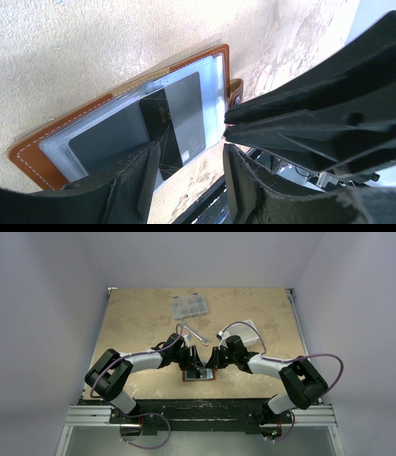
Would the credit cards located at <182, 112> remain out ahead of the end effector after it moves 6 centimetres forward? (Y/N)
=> N
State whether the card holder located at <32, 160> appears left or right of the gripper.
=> left
